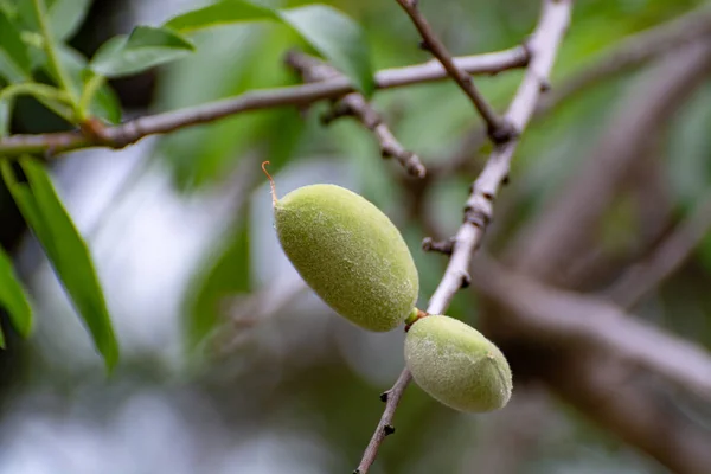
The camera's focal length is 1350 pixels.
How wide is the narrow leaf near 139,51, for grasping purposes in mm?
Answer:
approximately 9 mm
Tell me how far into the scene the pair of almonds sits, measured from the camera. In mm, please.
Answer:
approximately 220 mm
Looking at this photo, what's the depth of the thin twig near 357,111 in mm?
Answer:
approximately 303 mm
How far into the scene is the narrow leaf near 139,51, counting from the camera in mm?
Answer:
approximately 279 mm
